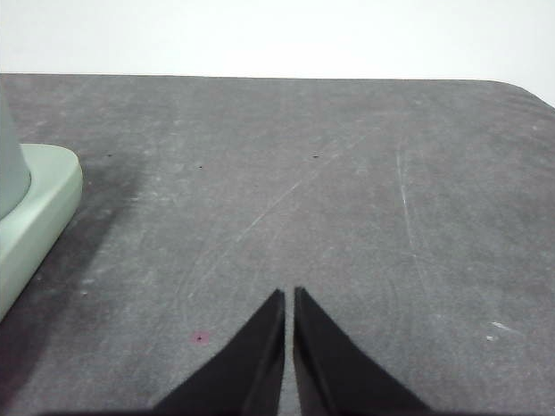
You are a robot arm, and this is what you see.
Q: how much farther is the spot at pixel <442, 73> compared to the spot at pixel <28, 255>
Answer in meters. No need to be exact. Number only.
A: 0.43
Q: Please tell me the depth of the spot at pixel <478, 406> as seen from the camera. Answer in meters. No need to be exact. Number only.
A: 0.22
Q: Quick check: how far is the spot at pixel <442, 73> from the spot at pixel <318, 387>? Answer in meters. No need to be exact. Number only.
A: 0.71
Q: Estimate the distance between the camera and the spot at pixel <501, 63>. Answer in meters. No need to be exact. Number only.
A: 0.67
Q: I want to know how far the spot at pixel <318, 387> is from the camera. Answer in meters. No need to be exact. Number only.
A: 0.08
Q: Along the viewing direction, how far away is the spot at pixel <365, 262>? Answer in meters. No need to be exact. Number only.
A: 0.31
